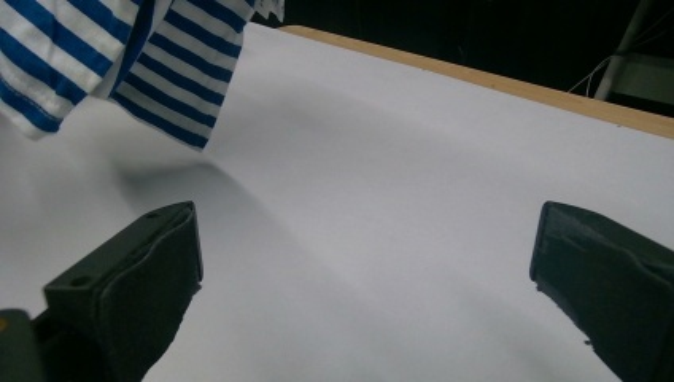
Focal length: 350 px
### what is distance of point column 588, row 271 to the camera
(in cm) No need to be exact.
Its depth is about 7 centimetres.

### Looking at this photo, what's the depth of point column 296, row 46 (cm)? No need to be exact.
The camera is 50 centimetres from point column 296, row 46.

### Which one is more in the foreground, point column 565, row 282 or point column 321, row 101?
The nearer one is point column 565, row 282.

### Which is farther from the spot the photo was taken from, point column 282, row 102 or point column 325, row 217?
Point column 282, row 102 is farther.

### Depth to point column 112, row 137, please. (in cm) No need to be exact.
30 centimetres or so.

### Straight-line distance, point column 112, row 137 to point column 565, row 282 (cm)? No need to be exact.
My estimate is 34 centimetres.

